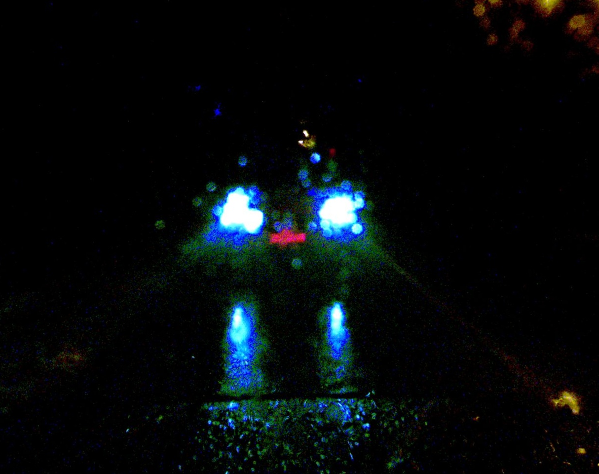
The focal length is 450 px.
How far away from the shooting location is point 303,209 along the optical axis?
654 centimetres

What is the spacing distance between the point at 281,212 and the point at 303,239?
1.71 feet

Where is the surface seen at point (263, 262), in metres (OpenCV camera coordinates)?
(-0.50, 0.35, 6.41)

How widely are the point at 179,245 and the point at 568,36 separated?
11088 mm

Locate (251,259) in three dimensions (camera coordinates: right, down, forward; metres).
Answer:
(-0.68, 0.32, 6.43)

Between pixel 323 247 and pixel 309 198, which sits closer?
pixel 323 247

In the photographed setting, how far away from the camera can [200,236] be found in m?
10.5

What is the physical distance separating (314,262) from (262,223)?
150 cm

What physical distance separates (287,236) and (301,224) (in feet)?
0.86

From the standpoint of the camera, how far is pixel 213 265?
7635 mm

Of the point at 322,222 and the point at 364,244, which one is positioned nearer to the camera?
the point at 322,222

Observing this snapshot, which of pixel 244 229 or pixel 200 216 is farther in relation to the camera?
pixel 200 216

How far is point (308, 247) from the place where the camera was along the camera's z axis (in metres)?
6.35

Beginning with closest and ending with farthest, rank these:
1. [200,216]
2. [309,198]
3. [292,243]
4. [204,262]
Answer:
1. [292,243]
2. [309,198]
3. [204,262]
4. [200,216]

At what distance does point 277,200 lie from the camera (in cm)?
699

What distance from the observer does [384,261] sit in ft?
24.7

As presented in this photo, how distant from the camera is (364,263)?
7416mm

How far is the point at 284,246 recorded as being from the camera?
20.6 feet

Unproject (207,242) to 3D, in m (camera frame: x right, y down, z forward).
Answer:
(-2.00, 0.12, 9.88)

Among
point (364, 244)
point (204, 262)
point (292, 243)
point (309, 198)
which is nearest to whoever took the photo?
point (292, 243)

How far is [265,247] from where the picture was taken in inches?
247

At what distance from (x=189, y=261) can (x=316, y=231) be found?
2601mm

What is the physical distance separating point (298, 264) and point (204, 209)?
10592 mm
